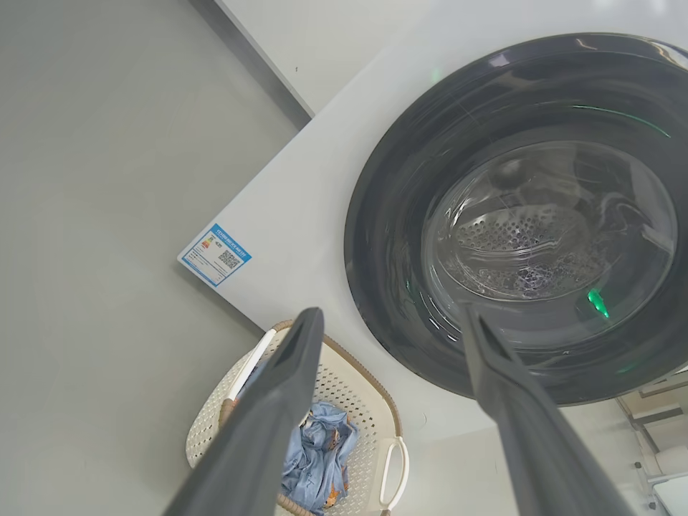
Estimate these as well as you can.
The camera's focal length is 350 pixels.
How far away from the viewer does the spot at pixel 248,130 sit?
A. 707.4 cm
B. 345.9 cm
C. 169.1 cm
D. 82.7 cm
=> D. 82.7 cm
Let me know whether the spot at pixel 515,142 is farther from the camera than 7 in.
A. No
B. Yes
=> B. Yes
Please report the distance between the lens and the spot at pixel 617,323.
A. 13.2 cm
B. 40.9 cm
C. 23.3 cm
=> B. 40.9 cm
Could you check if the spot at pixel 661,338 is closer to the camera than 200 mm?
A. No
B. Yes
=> A. No
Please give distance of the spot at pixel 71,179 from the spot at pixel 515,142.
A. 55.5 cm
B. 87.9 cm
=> A. 55.5 cm
